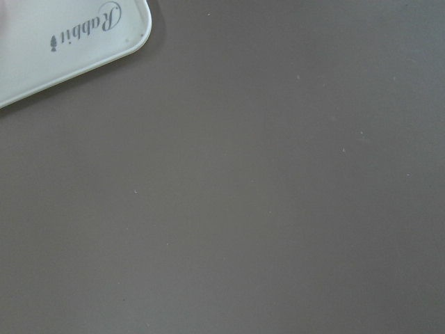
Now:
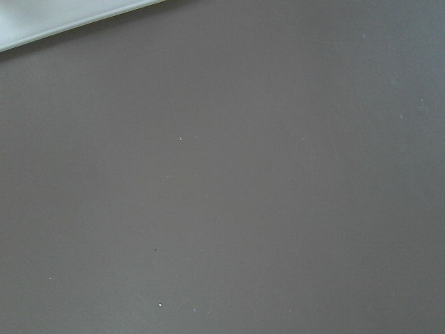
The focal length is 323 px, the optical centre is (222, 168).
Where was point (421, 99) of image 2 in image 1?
[361, 132]
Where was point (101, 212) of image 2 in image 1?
[69, 269]
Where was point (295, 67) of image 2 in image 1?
[237, 114]
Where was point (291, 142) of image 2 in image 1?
[241, 185]
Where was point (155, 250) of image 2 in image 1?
[124, 301]
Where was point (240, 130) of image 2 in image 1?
[191, 178]
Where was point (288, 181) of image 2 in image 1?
[242, 222]
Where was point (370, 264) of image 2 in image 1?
[331, 294]
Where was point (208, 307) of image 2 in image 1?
out of view
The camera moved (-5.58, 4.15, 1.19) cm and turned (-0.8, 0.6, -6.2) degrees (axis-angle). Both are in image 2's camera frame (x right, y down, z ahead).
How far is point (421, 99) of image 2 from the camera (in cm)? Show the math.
Same point in image 1: (361, 132)
Lens distortion: small
Without the rotation = (361, 132) rotated by (0.8, -0.6, 6.2) degrees = (360, 143)
Parallax in x = 360 - 421 = -61 px
Pixels from centre = 360 - 222 = 138 px
Depth = (focal length * move right - pixels from centre * move ahead) / parallax = (323 * (-5.58) - 138 * 1.19) / (-61) = (-1802.34 - 164.22) / (-61) = -1966.56 / (-61) = 32.2 cm
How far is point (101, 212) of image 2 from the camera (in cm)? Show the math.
Same point in image 1: (69, 269)
Lens distortion: small
Without the rotation = (69, 269) rotated by (0.8, -0.6, 6.2) degrees = (56, 247)
Parallax in x = 56 - 101 = -45 px
Pixels from centre = 56 - 222 = -166 px
Depth = (focal length * move right - pixels from centre * move ahead) / parallax = (323 * (-5.58) - (-166) * 1.19) / (-45) = (-1802.34 - (-197.54)) / (-45) = -1604.8 / (-45) = 35.7 cm
